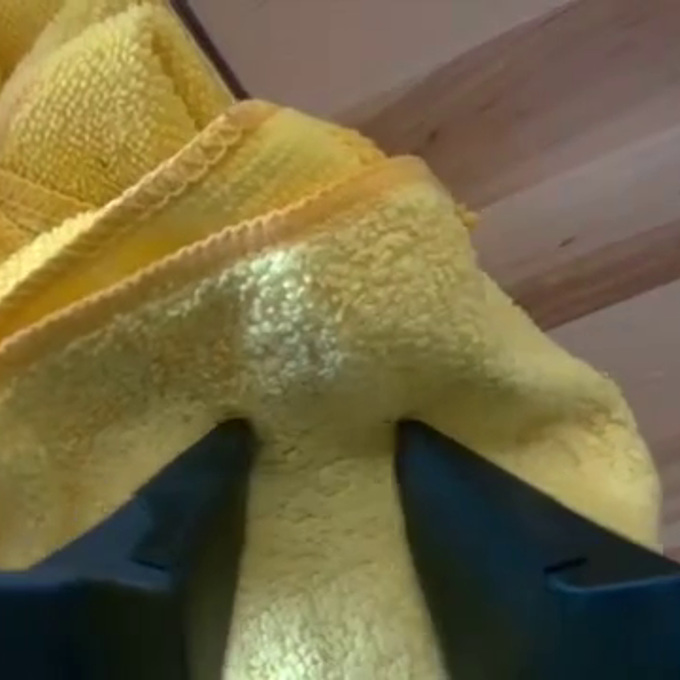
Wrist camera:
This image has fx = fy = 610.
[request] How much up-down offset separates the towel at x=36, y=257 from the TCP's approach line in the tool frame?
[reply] 36 mm up
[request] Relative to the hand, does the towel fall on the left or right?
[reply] left
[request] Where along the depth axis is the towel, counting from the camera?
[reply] approximately 94 mm
